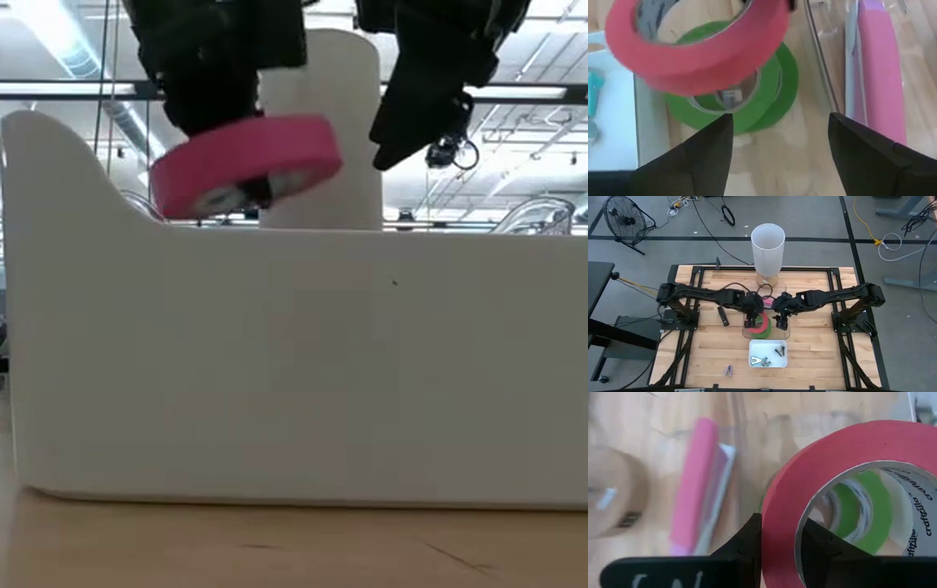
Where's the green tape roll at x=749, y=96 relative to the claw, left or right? Left.
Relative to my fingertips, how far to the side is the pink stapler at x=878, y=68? Right: 0.104 m.
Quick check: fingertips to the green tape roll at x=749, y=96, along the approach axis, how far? 0.139 m.
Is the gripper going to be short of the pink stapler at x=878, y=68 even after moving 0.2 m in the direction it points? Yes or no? No.
